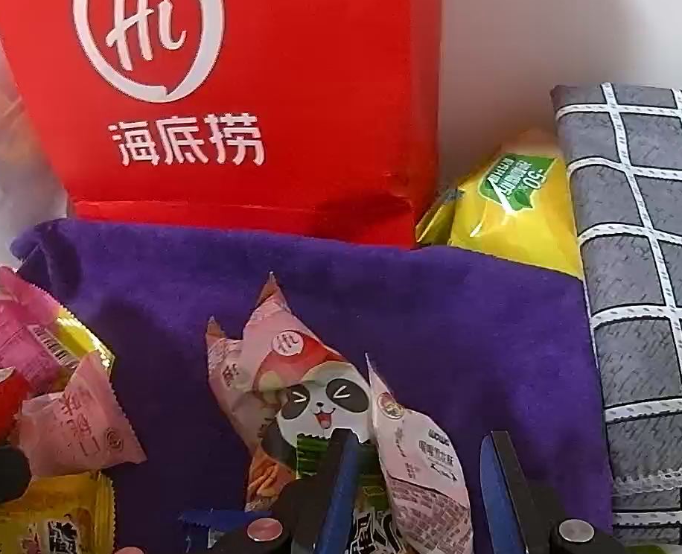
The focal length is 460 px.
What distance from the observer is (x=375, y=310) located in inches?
8.49

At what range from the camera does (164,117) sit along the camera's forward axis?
0.198 m

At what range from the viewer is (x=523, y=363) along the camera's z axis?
174 mm

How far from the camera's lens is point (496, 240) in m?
0.206

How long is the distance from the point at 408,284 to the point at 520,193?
0.071 m

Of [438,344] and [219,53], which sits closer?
[219,53]

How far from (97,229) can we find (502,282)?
240mm

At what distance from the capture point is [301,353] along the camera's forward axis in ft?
0.514

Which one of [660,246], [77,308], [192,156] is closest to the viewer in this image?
[660,246]

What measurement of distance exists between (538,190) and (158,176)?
0.641 ft

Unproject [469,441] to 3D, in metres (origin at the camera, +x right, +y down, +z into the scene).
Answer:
(0.050, 0.065, 0.169)

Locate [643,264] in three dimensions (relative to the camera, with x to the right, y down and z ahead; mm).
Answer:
(125, -8, 162)

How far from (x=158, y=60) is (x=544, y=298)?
0.199 meters

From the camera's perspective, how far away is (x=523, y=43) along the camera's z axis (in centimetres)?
22.5

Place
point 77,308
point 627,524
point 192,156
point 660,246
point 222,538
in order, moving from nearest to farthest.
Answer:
point 222,538 → point 627,524 → point 660,246 → point 192,156 → point 77,308

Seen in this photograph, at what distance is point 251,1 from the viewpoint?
0.487ft

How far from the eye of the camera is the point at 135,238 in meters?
0.253

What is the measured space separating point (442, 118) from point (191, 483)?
24.4cm

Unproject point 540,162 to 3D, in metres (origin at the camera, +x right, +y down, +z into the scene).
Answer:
(0.103, -0.063, 0.221)

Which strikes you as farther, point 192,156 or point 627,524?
point 192,156

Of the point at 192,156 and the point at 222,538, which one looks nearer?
the point at 222,538

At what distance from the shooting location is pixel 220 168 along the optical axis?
0.700 ft

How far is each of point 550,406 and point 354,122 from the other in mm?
136
